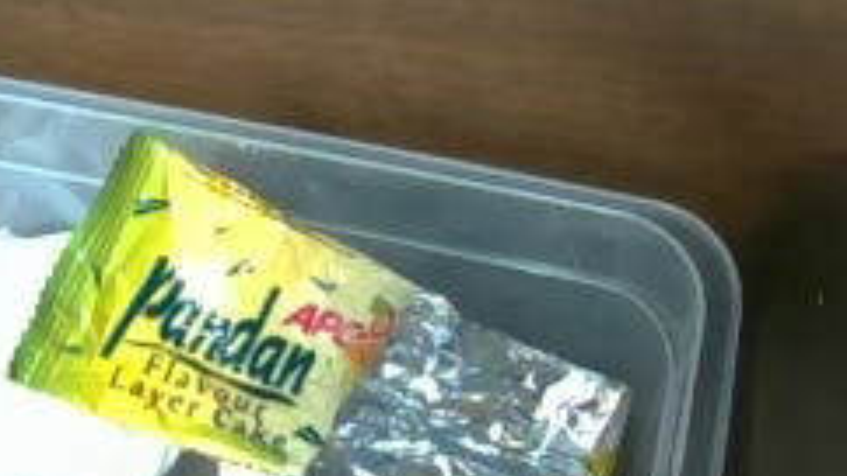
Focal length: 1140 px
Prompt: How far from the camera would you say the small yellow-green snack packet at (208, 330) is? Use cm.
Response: around 24.1 cm

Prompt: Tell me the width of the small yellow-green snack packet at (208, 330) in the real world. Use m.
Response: around 0.064 m

